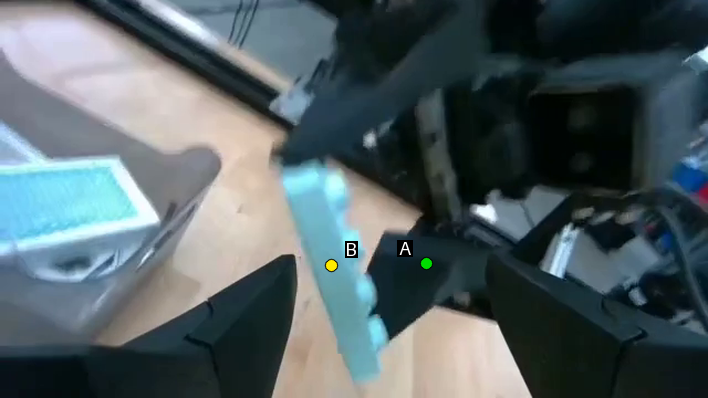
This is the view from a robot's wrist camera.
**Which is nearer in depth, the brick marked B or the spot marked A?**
The brick marked B.

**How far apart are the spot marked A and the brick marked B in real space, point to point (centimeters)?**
7.7 centimetres.

